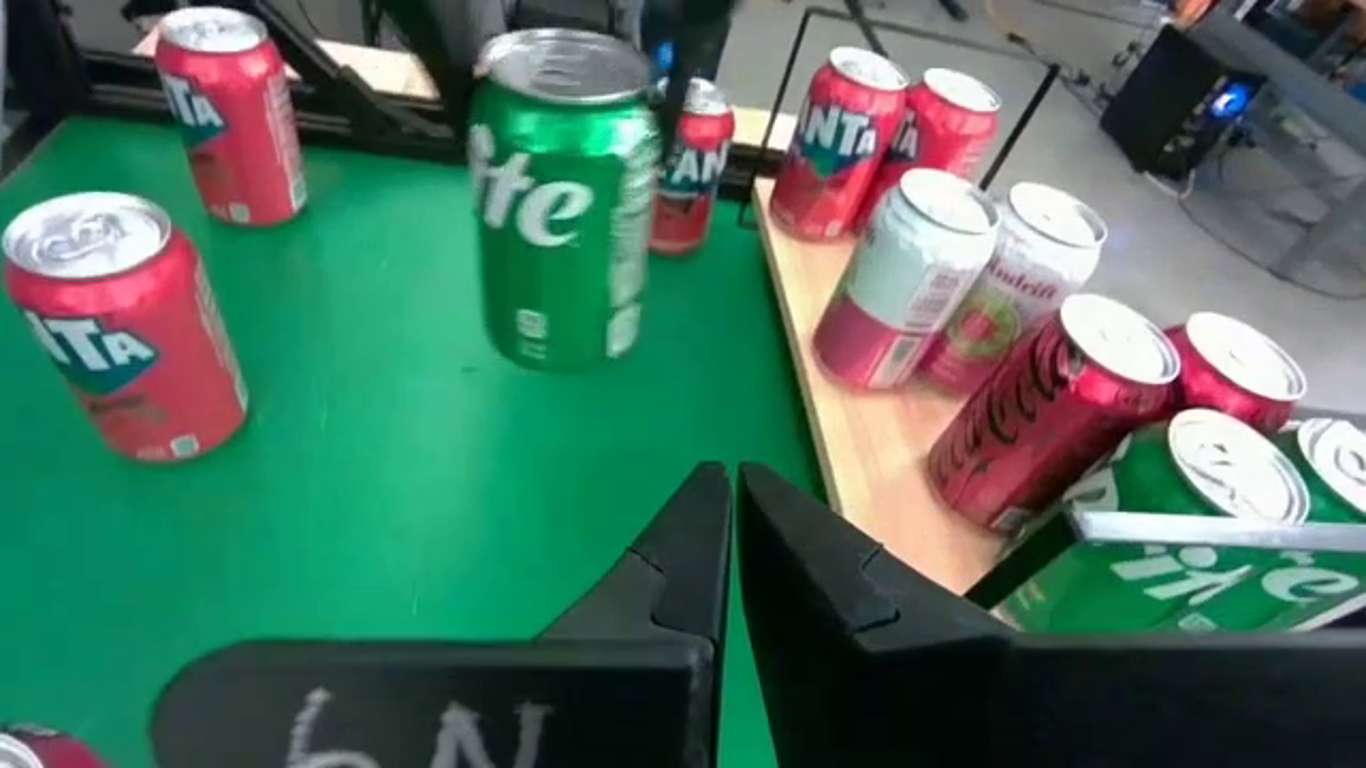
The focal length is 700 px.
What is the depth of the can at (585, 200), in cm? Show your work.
Physical size ≈ 6.0 cm
Opposite edges: (477, 200), (649, 200)
Apparent size = 649 - 477 = 172 px
Depth = focal length * physical size / apparent size = 700 * 6.0 / 172 = 24.4 cm
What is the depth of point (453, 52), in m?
0.223
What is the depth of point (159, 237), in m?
0.286
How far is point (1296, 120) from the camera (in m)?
2.992
